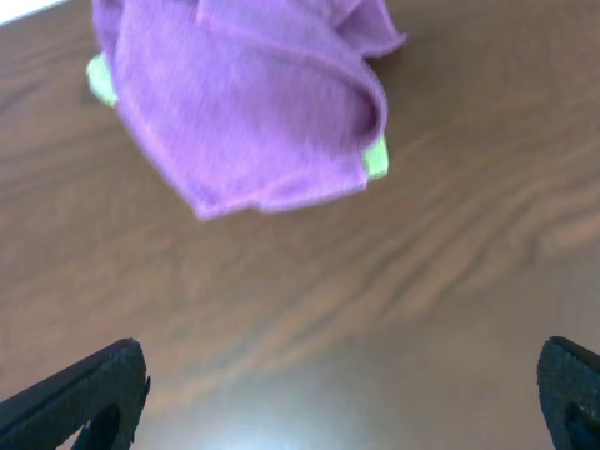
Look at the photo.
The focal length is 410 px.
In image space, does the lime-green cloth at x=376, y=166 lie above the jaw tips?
Yes
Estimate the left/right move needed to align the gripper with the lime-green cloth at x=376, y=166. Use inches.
1.2 in right
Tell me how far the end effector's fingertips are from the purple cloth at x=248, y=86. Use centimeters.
About 20.4 cm
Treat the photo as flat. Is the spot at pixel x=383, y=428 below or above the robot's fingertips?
Below
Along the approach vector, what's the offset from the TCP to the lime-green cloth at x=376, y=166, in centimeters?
About 21.9 cm
